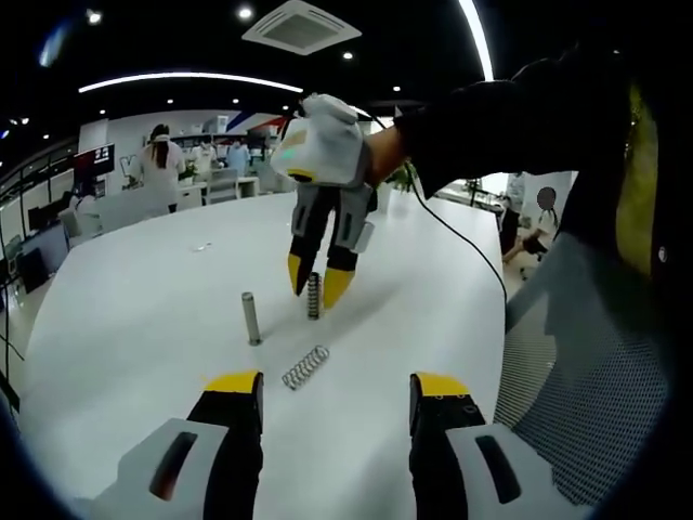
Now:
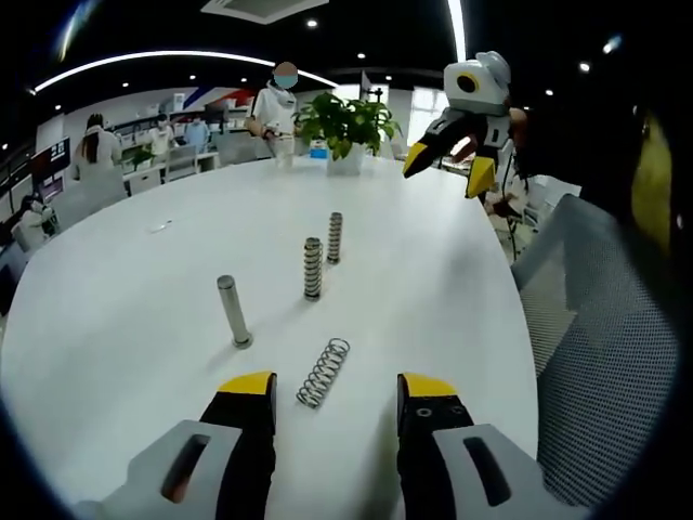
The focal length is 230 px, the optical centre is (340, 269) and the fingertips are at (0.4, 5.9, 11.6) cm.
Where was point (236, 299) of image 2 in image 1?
[254, 310]
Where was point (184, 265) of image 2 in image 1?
[217, 282]
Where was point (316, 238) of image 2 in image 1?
[317, 273]
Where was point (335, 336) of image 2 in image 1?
[320, 344]
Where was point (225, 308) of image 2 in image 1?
[244, 314]
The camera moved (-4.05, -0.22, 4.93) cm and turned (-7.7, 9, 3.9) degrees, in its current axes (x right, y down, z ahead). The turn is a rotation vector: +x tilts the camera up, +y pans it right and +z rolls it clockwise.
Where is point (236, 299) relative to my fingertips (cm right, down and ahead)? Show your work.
Same point in image 1: (254, 310)
Lens distortion: small
With the camera's turn undone = (254, 310) rotated by (7.7, -9, -3.9) degrees = (214, 288)
Disparity in x = 214 - 236 = -22 px
Pixels from centre = 214 - 340 = -126 px
Depth = (focal length * move right - pixels from centre * move ahead) / disparity = (230 * (-4.05) - (-126) * 4.93) / (-22) = (-931.5 - (-621.18)) / (-22) = -310.32 / (-22) = 14.1 cm
Right of the camera ≈ -7.0 cm
Down from the camera ≈ 2.0 cm
From the fingertips = (right, down, depth) - fingertips = (-7.0, 2.0, 14.1) - (0.4, 5.9, 11.6) = (-7.4, -3.9, 2.5) cm
Is that point where the fingertips would close? no
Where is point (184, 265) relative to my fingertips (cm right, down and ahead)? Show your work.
Same point in image 1: (217, 282)
Lens distortion: too large to triangulate
Depth ≈ 23.9 cm
Right of the camera ≈ -19.5 cm
Down from the camera ≈ -0.4 cm
From the fingertips = (right, down, depth) - fingertips = (-19.5, -0.4, 23.9) - (0.4, 5.9, 11.6) = (-19.9, -6.3, 12.3) cm
Is that point where the fingertips would close? no
